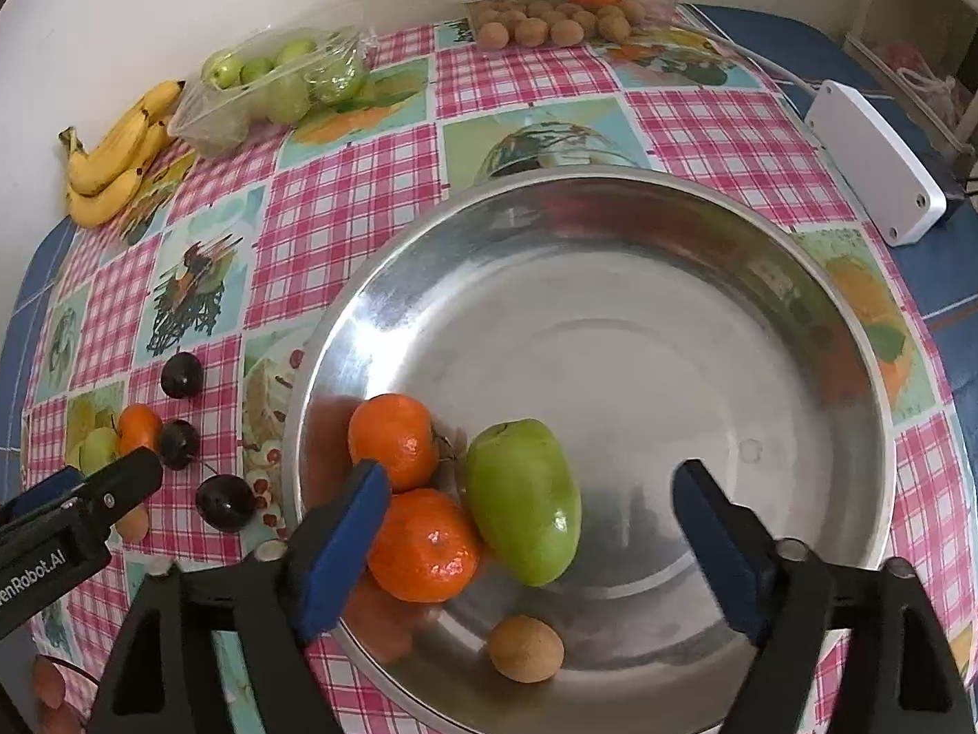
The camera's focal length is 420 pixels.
(1) What is the larger object in real life, the small brown fruit at pixel (x=523, y=648) or the green fruit at pixel (x=523, y=492)?
Solution: The green fruit
(2) From the camera's viewpoint, does the small brown fruit at pixel (x=523, y=648) sit closer or farther than the shiny round metal bowl at pixel (x=638, y=312)?
Solution: Closer
(3) answer left or right: which way must the shiny round metal bowl at pixel (x=638, y=312) move to be horizontally centred in the image?
Solution: Left
(4) Regarding the picture, is the shiny round metal bowl at pixel (x=638, y=312) down or up from the green fruit at pixel (x=523, y=492)?
Solution: Up
(5) Relative to the photo, should the green fruit at pixel (x=523, y=492) be pushed down or up so it arrives at the small brown fruit at pixel (x=523, y=648)?
Solution: Down
